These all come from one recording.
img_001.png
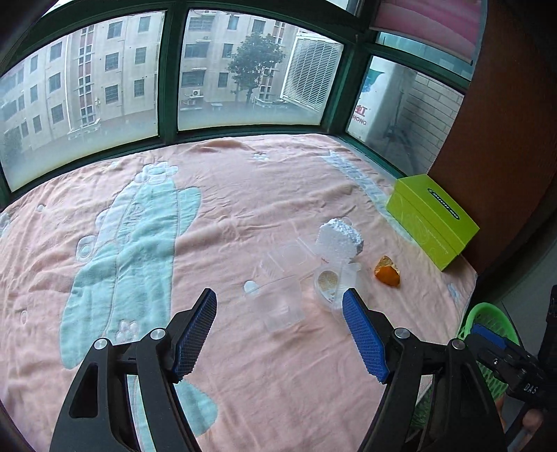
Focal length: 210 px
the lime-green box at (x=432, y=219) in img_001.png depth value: 13.9 in
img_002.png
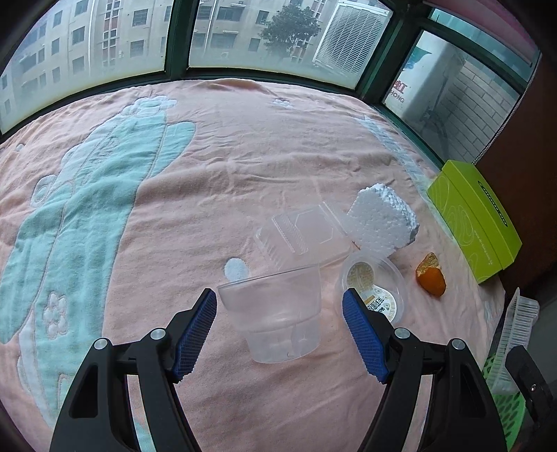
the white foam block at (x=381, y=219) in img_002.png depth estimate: 6.9 in
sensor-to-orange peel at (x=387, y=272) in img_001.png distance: 11.9 in
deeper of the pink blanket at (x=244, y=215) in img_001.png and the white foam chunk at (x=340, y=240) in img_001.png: The pink blanket
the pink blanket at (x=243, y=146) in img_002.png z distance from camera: 10.0 in
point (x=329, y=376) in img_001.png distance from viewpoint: 8.0 in
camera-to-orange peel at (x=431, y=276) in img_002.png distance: 7.5 in
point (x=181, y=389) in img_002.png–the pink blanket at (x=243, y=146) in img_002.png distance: 10.4 in
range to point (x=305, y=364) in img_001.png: 8.3 in
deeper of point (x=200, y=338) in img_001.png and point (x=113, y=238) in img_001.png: Point (x=113, y=238) in img_001.png
